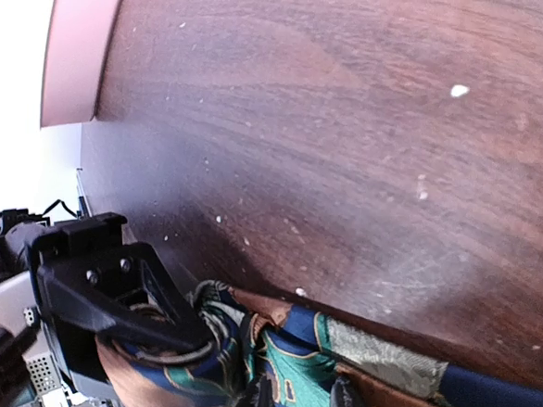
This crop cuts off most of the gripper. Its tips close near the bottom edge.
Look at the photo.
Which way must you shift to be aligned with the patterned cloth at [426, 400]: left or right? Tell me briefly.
Right, no doubt.
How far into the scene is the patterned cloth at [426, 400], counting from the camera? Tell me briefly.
Somewhere near 0.073 m.
